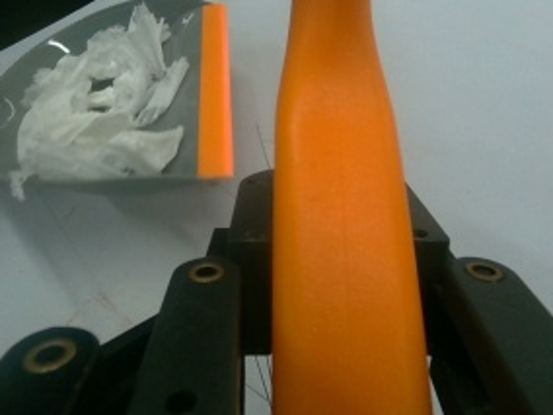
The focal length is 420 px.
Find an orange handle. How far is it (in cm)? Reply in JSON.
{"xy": [349, 339], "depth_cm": 6.5}
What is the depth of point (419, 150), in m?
0.256
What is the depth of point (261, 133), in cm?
29.2
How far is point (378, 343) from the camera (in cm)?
6.4
